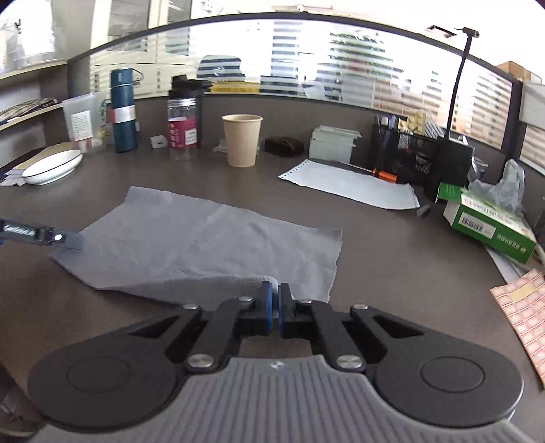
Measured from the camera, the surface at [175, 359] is 2.4 in away.
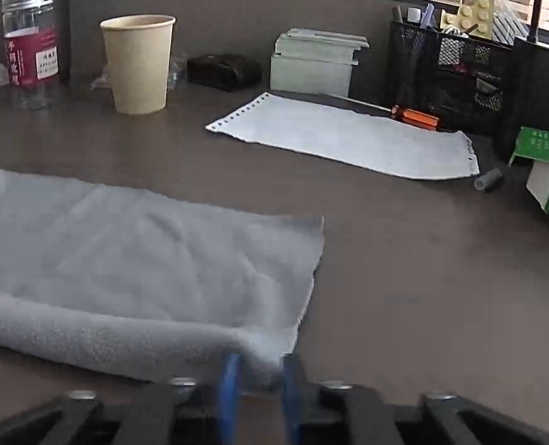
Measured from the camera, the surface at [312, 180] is 13.7 in away.
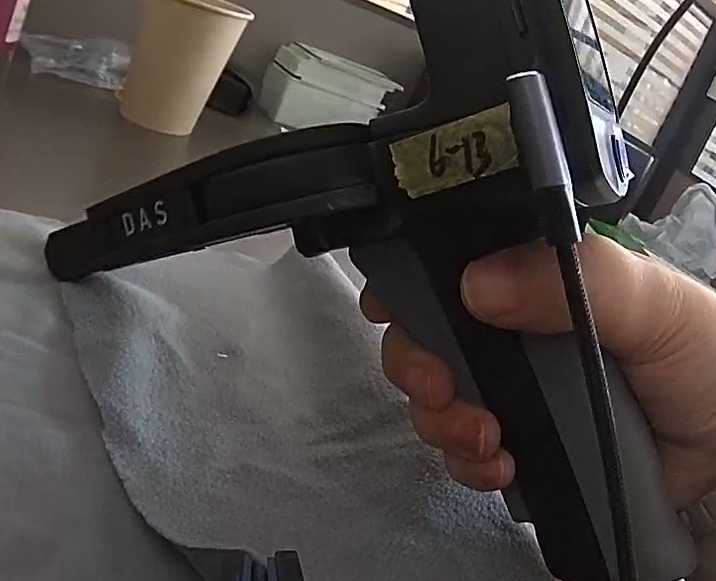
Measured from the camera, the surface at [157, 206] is 6.9 in away.
